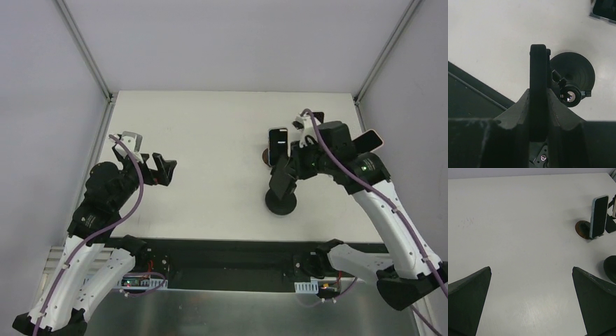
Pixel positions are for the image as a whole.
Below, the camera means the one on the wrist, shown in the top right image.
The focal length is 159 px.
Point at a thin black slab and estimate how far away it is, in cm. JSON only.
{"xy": [538, 64], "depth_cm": 12.5}
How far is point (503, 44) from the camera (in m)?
0.419
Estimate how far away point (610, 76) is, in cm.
36.9
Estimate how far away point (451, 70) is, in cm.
46.1
